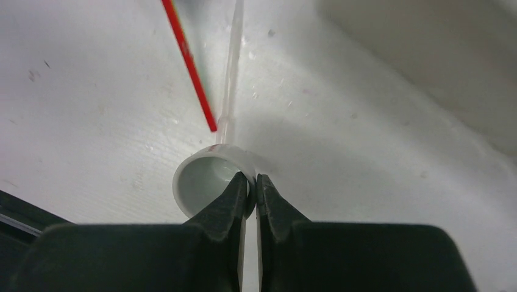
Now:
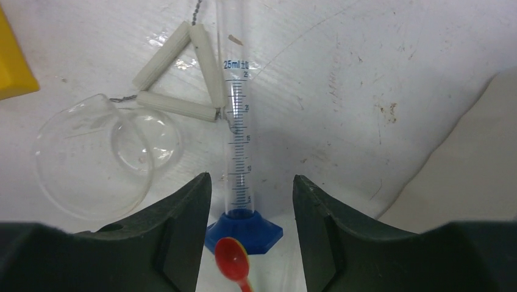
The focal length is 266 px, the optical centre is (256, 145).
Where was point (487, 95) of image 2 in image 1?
out of view
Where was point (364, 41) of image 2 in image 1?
out of view
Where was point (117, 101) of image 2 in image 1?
out of view
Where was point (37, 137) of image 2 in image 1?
out of view
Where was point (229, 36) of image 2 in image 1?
out of view
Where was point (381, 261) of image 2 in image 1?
on the gripper
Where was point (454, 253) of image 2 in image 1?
on the gripper
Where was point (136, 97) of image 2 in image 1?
out of view
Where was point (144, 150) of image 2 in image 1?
out of view
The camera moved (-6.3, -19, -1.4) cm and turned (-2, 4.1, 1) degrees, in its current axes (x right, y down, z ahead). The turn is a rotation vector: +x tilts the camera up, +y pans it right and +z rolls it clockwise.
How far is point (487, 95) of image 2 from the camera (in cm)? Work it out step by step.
Match in image 1: out of view, so can't triangulate
Estimated depth: about 19.1 cm
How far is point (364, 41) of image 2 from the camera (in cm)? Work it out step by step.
Match in image 1: out of view, so can't triangulate
Estimated depth: about 18.9 cm
